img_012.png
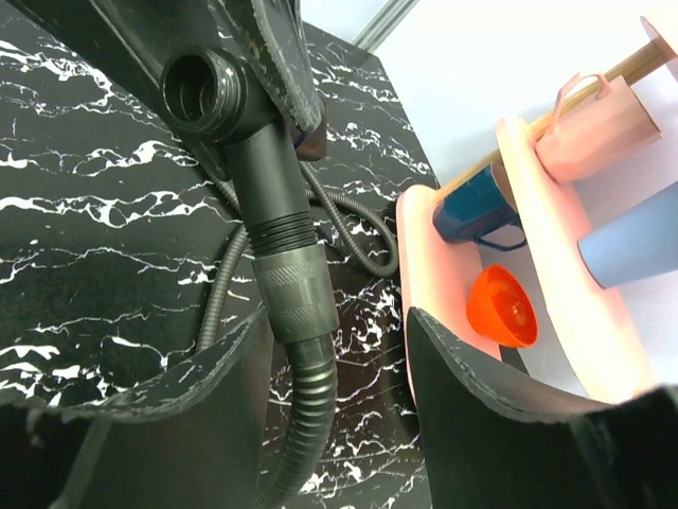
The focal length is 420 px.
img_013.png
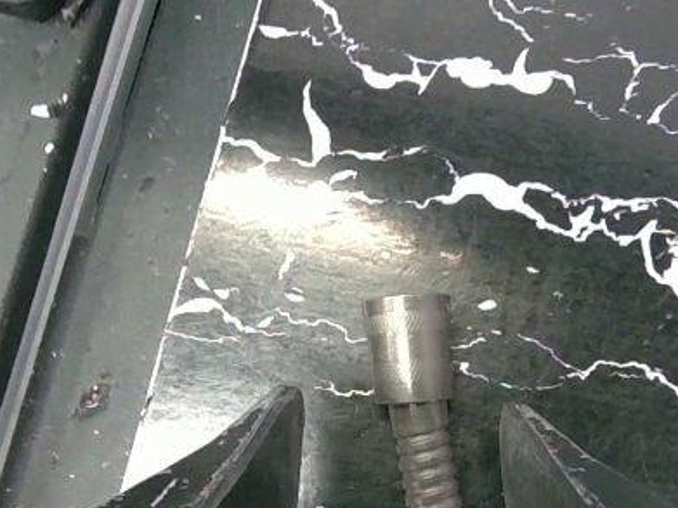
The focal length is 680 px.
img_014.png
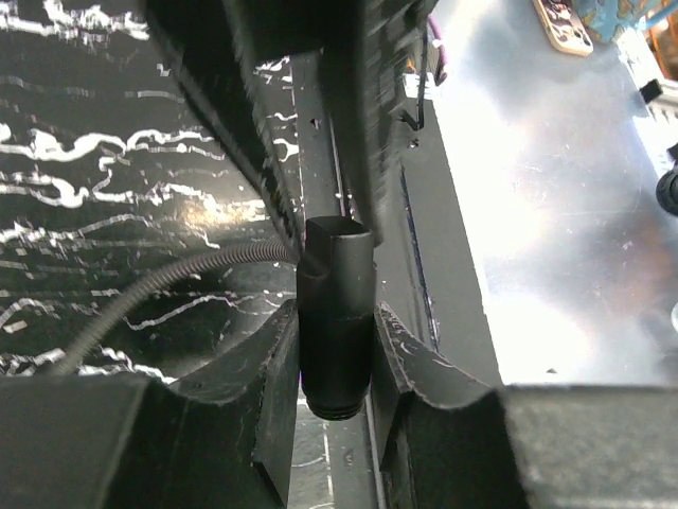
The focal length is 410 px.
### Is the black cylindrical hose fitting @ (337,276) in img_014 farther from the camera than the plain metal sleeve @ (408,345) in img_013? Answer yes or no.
No

